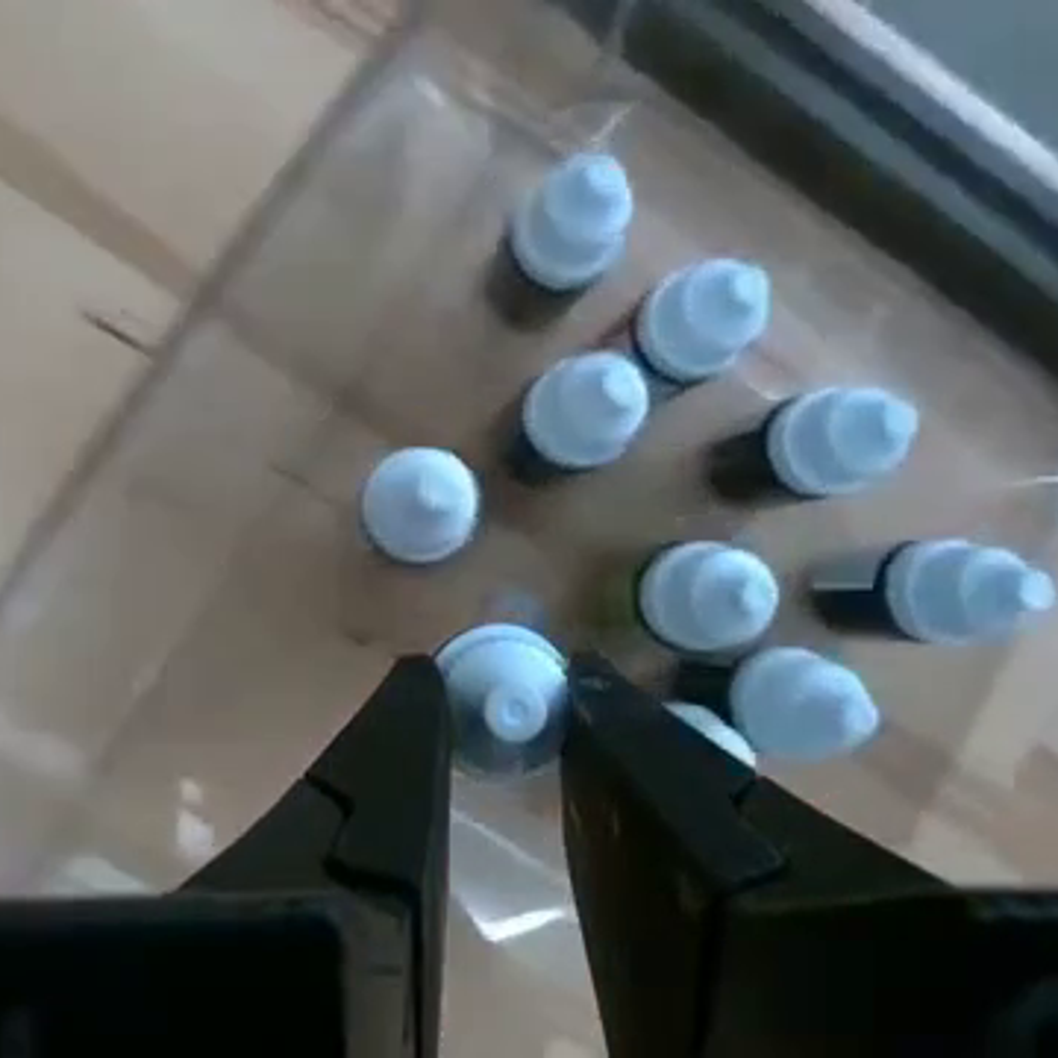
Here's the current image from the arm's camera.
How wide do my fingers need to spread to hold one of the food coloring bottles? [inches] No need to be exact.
1 inch
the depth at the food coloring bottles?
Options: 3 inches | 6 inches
6 inches
